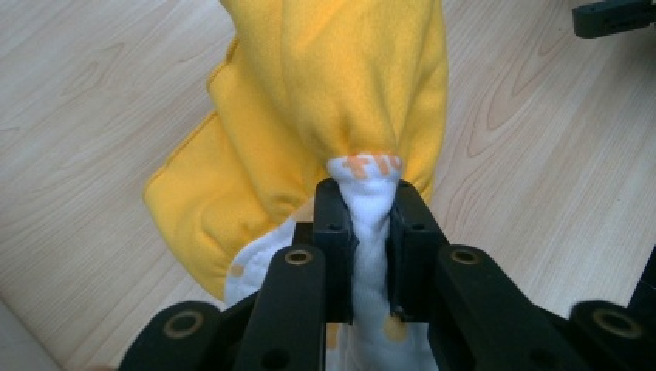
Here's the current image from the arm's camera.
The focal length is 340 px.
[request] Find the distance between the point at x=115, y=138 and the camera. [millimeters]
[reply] It's roughly 242mm from the lens.
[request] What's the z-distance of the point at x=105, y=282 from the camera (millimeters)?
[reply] I'd say 211mm.
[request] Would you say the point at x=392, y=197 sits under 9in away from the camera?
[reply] Yes.
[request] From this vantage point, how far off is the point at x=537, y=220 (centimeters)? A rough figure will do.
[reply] Close to 23cm.
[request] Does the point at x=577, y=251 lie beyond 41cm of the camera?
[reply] No.
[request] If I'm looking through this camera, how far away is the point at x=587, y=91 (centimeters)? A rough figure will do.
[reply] Its depth is about 26cm.
